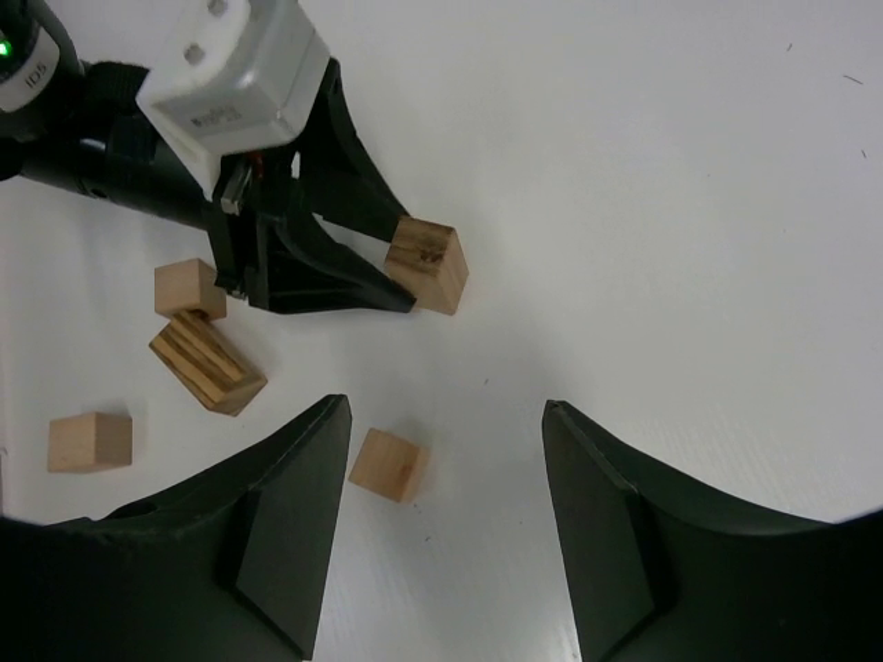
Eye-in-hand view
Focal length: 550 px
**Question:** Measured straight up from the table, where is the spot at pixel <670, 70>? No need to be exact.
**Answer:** 0 millimetres

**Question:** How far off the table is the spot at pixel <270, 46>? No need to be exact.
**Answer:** 182 millimetres

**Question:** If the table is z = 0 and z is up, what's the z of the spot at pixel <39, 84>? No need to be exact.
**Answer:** 171 millimetres

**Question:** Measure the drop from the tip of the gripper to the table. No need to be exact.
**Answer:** 155 millimetres

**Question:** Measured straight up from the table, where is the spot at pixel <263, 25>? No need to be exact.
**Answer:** 186 millimetres

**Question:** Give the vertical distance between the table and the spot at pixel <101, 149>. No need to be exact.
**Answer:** 136 millimetres

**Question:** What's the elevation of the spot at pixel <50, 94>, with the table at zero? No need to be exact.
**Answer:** 165 millimetres

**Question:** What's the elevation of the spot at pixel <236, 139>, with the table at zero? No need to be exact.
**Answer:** 156 millimetres

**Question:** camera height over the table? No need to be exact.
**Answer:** 303 millimetres

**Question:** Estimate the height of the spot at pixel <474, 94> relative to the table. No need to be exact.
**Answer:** 0 millimetres

